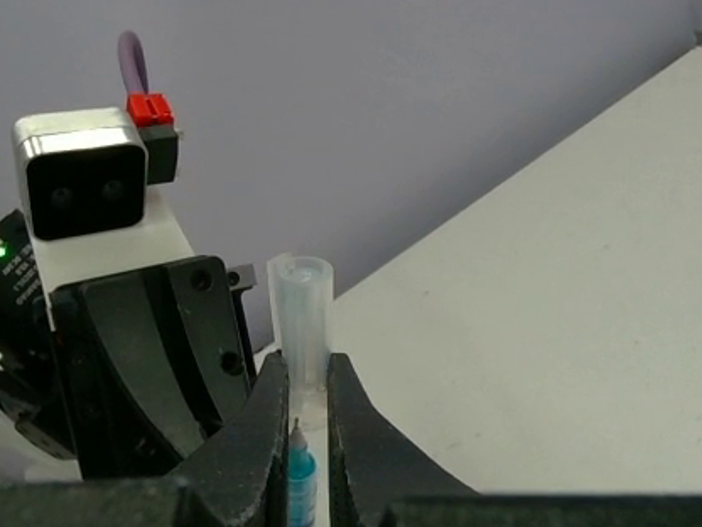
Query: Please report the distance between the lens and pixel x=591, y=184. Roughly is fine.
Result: 29 inches
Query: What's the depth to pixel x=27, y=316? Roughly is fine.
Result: 11 inches
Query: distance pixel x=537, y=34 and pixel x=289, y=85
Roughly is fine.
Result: 12 inches
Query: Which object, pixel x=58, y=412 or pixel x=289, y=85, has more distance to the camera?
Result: Pixel x=289, y=85
